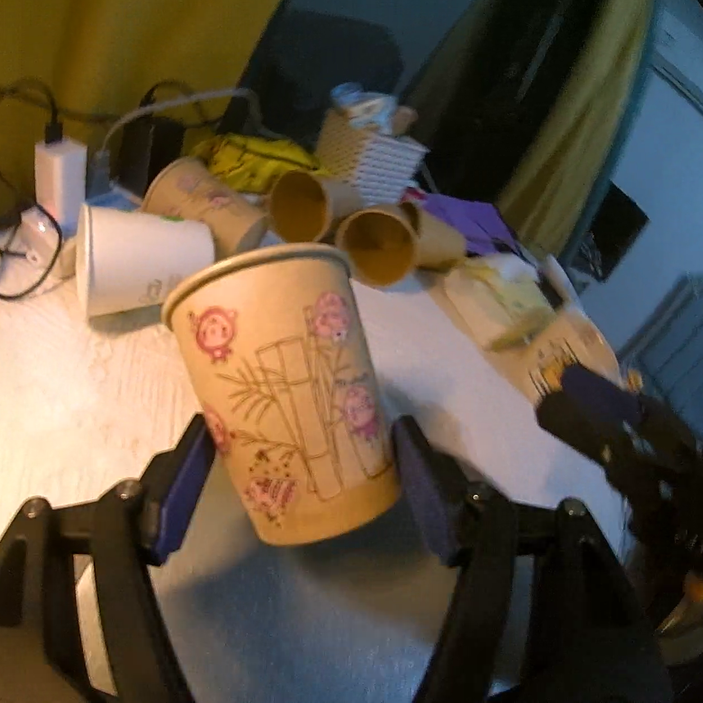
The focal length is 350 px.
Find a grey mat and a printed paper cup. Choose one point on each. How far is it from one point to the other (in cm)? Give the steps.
Grey mat: at (303, 618), depth ~ 11.9 cm
Printed paper cup: at (293, 399), depth ~ 9.2 cm
Difference across the image ~ 11.2 cm
Depth difference = 11.9 - 9.2 = 2.7 cm
Distance = sqrt(difference across the image**2 + depth difference**2) = sqrt(11.2**2 + 2.7**2) = 11.5 cm
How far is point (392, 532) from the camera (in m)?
0.163
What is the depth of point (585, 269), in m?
1.086
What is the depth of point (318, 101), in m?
0.503
